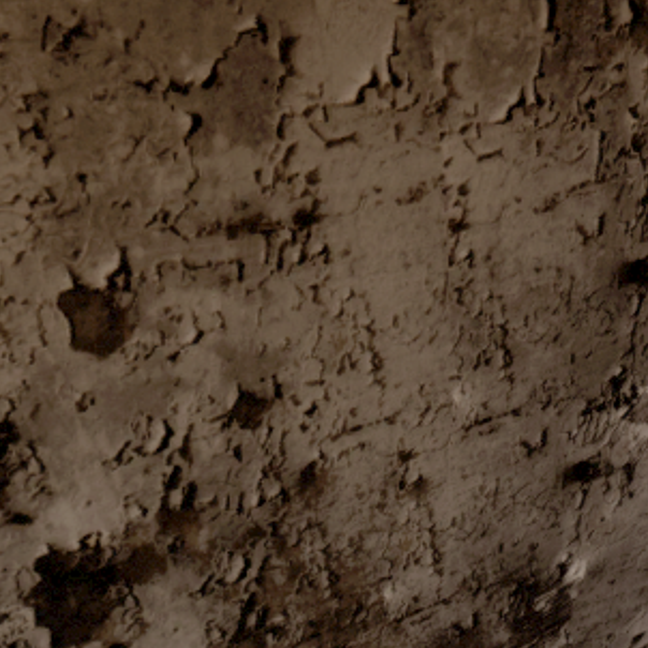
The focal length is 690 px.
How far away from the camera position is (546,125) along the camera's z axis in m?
1.56

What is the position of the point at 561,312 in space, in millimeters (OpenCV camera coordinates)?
(536, -30, 1735)

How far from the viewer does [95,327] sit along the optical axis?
1.19 m

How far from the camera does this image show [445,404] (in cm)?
165

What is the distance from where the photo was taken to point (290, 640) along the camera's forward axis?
1.63 metres

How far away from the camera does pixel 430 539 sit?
5.73 ft

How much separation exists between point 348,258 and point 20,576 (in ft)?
2.95

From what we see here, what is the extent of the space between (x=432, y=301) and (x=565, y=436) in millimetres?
589

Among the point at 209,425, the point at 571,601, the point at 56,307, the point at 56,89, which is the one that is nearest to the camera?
the point at 56,89

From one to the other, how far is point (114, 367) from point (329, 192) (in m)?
0.53

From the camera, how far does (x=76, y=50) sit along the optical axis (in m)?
1.05

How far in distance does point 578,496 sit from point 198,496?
1.07 meters

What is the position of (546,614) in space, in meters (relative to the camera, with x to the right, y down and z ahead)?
(0.59, 0.80, 2.04)

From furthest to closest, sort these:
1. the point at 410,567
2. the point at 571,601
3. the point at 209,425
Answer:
the point at 571,601 > the point at 410,567 > the point at 209,425

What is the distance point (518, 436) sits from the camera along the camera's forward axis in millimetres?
1789

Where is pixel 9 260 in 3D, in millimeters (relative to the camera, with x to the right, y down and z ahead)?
(-534, -107, 1087)

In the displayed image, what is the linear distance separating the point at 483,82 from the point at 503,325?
1.76ft

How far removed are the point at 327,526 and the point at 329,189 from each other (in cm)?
76

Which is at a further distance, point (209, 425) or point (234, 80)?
point (209, 425)

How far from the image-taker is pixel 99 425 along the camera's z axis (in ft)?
4.10

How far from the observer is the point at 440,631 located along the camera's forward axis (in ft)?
6.11

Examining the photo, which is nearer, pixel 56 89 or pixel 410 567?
pixel 56 89

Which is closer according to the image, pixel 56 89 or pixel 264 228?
pixel 56 89
